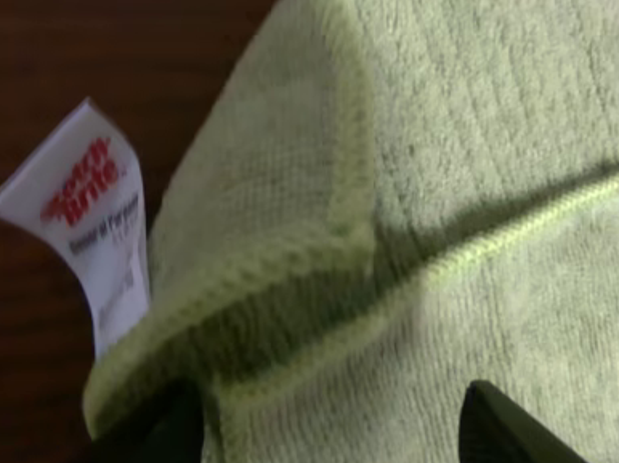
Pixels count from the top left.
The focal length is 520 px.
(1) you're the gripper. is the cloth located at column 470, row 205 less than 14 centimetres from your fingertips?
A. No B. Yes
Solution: B. Yes
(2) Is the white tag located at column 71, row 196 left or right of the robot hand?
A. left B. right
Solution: A. left
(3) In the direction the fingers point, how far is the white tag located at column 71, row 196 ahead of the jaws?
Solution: 0.5 inches
